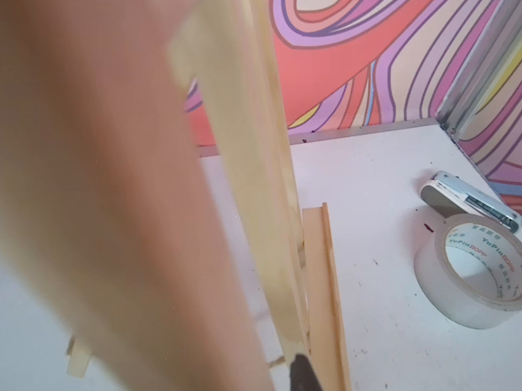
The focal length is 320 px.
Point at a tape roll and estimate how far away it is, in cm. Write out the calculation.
Position in the image: (476, 268)
Edge pixels: (431, 301), (519, 240)
Size in the image = √((519 − 431)² + (301 − 240)²) = 107 px
Physical size ≈ 10.9 cm
Distance = focal length × physical size ÷ size in the image = 320 × 10.9 ÷ 107 = 32.6 cm
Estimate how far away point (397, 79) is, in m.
0.478
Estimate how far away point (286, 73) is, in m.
0.427
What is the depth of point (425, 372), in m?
0.293
